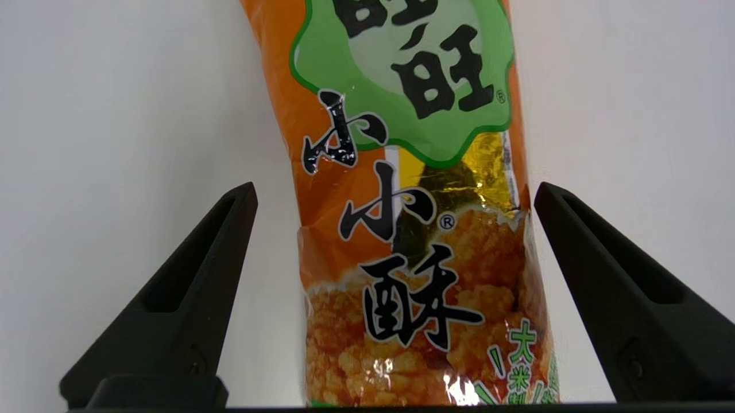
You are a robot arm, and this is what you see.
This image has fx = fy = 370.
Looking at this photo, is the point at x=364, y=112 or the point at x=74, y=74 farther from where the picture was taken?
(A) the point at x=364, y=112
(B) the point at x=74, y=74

(B)

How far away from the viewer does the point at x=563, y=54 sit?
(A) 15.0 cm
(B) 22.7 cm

(A)

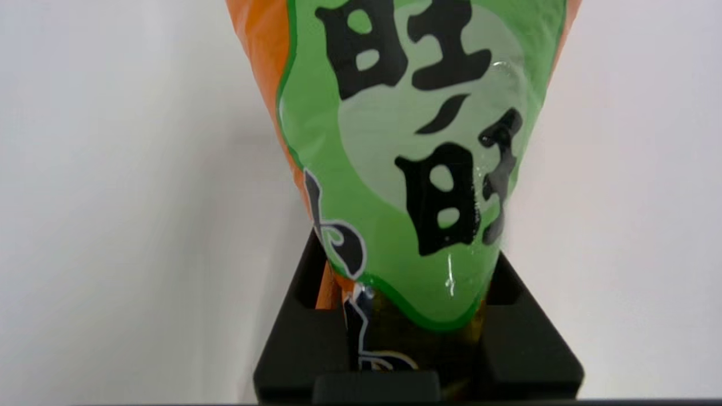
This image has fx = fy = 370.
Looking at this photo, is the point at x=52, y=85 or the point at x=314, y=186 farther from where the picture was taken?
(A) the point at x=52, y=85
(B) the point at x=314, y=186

(A)

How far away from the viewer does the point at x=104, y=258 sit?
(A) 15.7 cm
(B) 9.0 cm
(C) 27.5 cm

(A)

